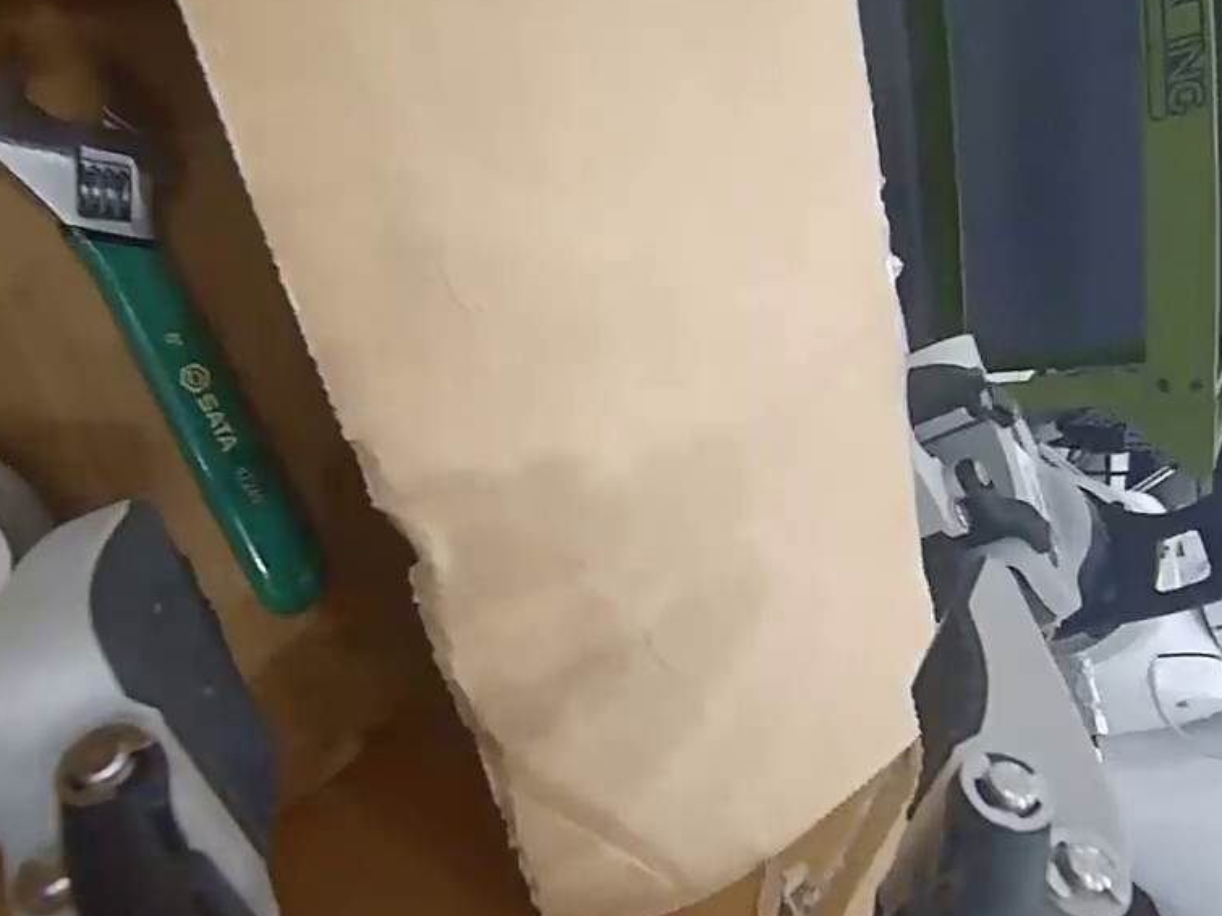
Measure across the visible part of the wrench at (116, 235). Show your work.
True span: about 14.0 cm
Edge pixels: (6, 63), (313, 543)
Span in the image = sqrt((313 - 6)^2 + (543 - 63)^2) = 570 px
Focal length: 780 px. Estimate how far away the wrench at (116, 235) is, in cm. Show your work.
Distance from the camera = focal length * true span / span in the image = 780 * 14.0 / 570 = 19.2 cm
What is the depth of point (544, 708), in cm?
13.8
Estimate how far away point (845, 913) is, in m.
0.168
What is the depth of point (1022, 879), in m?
0.072
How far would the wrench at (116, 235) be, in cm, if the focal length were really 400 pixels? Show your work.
Distance from the camera = focal length * true span / span in the image = 400 * 14.0 / 570 = 9.8 cm
